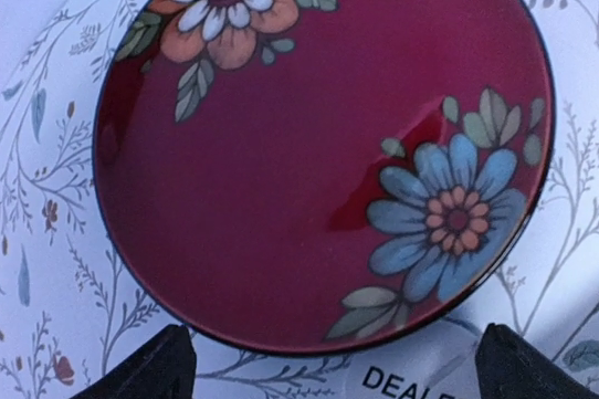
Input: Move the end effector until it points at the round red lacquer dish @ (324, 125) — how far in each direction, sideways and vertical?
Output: 0.4 cm left / 4.6 cm up
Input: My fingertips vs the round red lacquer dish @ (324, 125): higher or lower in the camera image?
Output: lower
